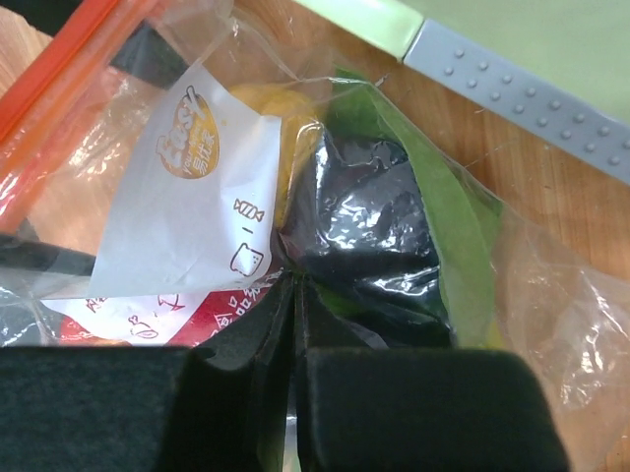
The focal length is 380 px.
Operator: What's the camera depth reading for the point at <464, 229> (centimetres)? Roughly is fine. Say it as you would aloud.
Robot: thirteen centimetres
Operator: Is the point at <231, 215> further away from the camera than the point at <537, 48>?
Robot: no
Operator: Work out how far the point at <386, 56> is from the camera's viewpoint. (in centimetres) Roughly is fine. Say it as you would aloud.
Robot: seventeen centimetres
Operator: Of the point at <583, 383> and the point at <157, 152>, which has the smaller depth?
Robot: the point at <157, 152>
